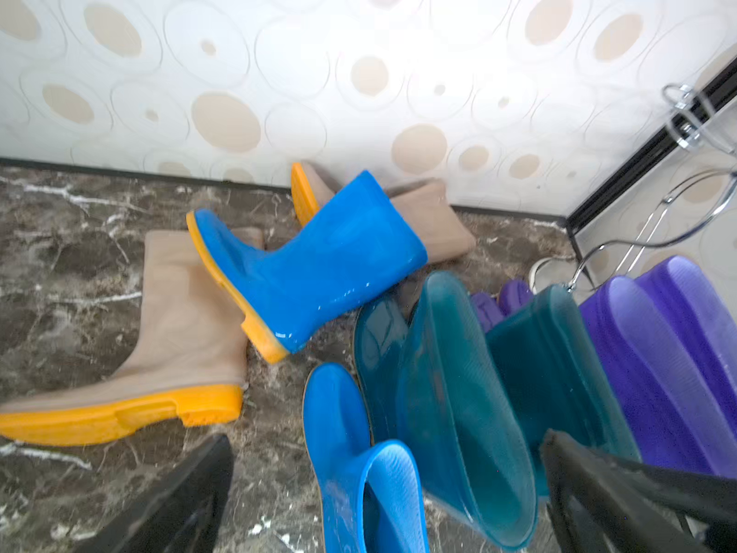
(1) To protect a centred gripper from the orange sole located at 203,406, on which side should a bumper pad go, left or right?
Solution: Left
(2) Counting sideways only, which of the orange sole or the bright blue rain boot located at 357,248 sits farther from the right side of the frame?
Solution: The orange sole
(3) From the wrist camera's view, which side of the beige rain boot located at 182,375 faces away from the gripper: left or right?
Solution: Left
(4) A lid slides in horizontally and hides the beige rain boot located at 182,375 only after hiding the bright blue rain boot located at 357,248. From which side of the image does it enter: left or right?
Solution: Right
